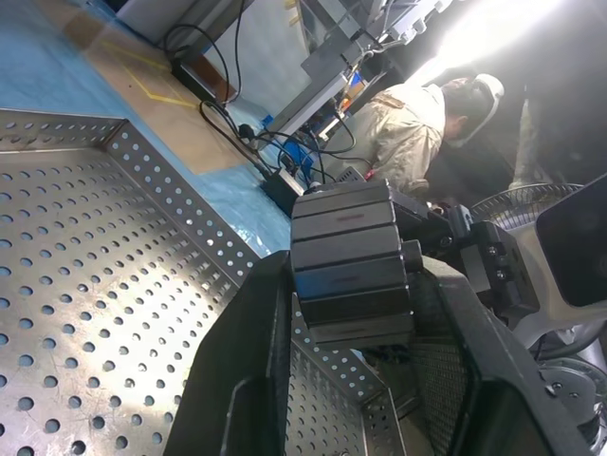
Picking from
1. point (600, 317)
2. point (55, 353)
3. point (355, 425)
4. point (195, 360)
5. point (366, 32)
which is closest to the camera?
point (195, 360)

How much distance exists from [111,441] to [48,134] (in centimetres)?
22.2

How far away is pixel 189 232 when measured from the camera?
1.208ft

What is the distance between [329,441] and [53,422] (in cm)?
22.4

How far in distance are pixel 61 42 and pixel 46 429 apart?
0.477m

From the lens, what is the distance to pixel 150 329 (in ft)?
0.794

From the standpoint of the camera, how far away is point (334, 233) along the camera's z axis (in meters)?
0.092

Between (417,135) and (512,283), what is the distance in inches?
41.56

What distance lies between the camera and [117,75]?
0.527 metres

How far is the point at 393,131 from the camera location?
113.4 cm

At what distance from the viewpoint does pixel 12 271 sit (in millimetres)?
191

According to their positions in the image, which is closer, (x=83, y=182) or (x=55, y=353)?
(x=55, y=353)

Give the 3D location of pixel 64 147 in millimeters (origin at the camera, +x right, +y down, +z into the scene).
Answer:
(-197, -70, 299)

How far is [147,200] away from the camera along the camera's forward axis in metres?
0.352

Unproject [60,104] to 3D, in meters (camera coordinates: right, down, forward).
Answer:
(-0.233, -0.123, 0.347)

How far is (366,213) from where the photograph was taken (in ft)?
0.307

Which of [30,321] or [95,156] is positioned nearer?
[30,321]

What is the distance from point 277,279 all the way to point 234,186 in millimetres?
541

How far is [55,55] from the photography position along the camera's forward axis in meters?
0.412

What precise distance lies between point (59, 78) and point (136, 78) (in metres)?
0.221

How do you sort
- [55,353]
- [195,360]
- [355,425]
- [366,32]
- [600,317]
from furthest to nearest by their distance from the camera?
[366,32] → [355,425] → [55,353] → [600,317] → [195,360]

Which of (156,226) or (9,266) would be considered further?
(156,226)

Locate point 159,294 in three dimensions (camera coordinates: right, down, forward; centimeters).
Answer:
(-10.8, 4.6, 27.5)
